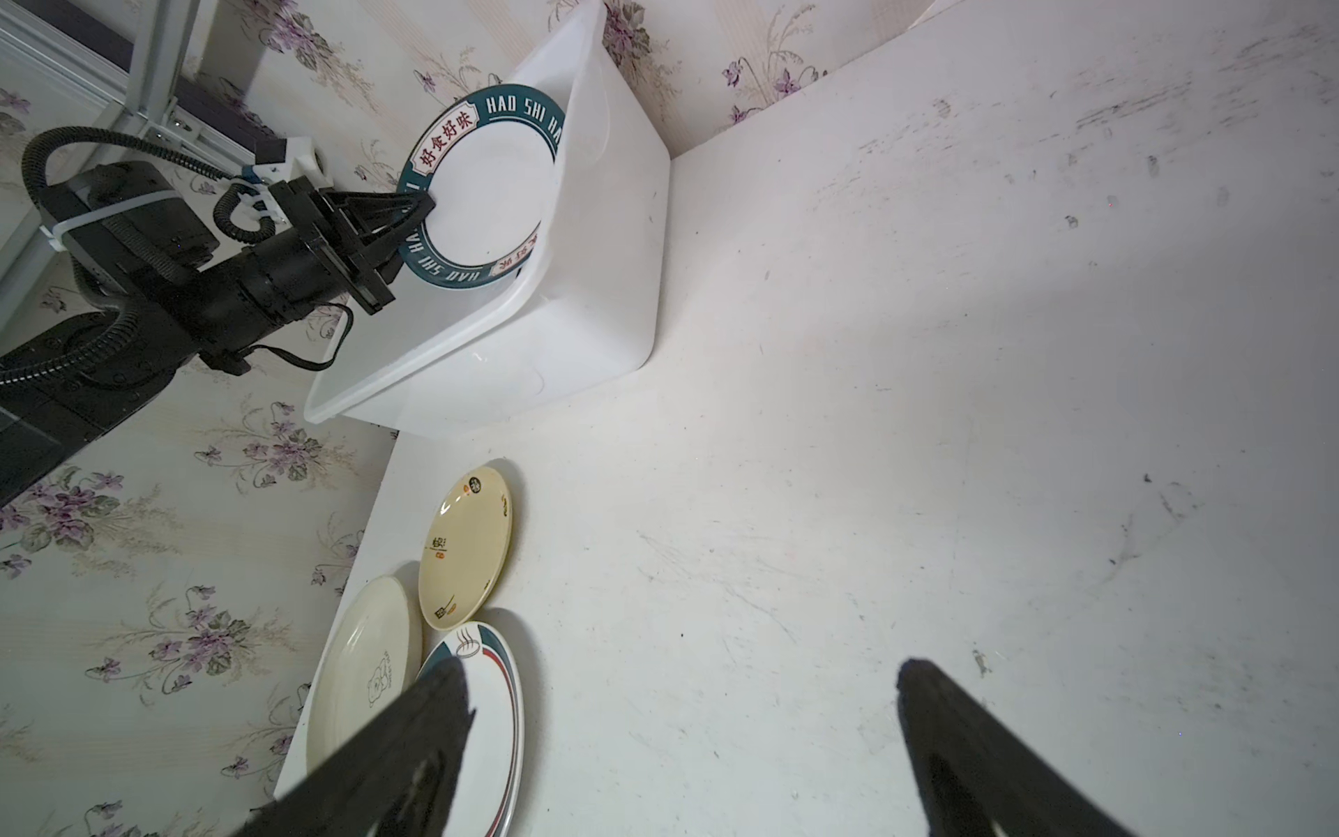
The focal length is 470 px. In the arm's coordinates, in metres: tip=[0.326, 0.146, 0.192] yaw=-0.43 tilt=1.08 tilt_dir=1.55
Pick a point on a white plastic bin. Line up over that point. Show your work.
White plastic bin: pixel (457, 358)
Going straight down, the gripper lands at: (905, 683)
Error right in the picture ≈ -0.279 m
Error up in the picture ≈ 0.219 m
Picture right, in the arm's axes = (cos(yaw), sin(yaw)) = (cos(-0.43), sin(-0.43)) = (0.909, -0.417)
Picture up, in the arm's axes = (-sin(yaw), cos(yaw)) = (0.417, 0.909)
Move = error right · picture right + error up · picture up = -0.279 · (0.909, -0.417) + 0.219 · (0.417, 0.909) = (-0.162, 0.315) m
Target = tip + move = (0.326, 0.146) + (-0.162, 0.315) = (0.164, 0.461) m
Length of the move = √((-0.162)² + 0.315²) = 0.354 m
Lined up before the move (within 0.02 m)? 0.354 ≥ 0.02, so no
